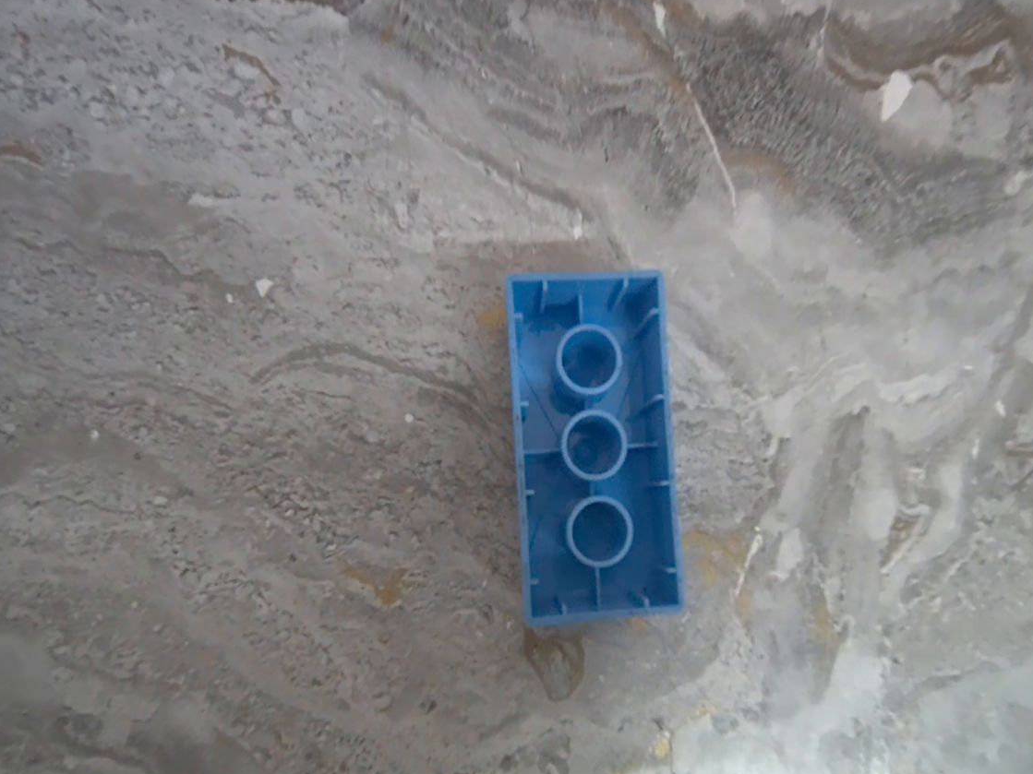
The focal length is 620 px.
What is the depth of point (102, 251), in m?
0.133
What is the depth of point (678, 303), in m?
0.148
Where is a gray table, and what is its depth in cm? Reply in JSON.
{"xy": [102, 388], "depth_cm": 13.2}
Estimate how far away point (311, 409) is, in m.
0.137
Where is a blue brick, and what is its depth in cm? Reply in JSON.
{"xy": [595, 448], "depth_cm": 12.7}
